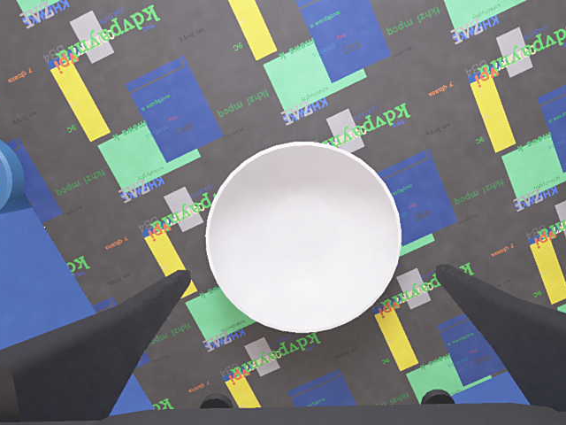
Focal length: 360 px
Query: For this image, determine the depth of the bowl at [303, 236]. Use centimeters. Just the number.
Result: 40.8
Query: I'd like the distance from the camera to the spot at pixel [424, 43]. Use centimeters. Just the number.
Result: 37.3
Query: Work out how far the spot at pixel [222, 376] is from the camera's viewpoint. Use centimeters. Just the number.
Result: 44.3
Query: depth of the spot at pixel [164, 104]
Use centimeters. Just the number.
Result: 39.3
